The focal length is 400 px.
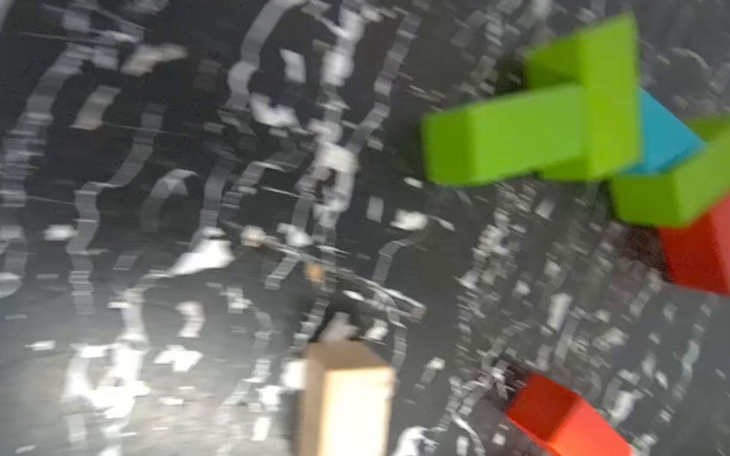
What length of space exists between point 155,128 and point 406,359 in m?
0.15

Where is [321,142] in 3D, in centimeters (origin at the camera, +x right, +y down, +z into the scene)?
(-2.0, -3.4, 17.6)

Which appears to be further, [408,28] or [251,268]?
[408,28]

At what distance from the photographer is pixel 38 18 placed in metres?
0.12

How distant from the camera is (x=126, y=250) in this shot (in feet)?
0.46

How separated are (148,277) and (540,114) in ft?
0.57

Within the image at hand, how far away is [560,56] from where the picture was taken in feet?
0.67

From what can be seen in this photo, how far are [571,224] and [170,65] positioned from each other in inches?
8.59

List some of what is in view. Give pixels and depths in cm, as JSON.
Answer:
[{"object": "beige brick", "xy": [344, 423], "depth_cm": 16.2}]

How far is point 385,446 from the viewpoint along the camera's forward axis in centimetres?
21.0

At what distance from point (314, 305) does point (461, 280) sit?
0.263ft

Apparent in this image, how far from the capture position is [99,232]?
0.14 meters

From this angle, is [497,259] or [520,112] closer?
[520,112]

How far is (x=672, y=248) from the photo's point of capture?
28.1cm

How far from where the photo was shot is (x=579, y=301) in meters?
0.26

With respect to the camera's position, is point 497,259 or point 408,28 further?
point 497,259

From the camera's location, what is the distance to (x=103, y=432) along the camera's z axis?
0.467 ft

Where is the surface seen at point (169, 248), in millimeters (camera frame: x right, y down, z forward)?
(-79, 8, 149)
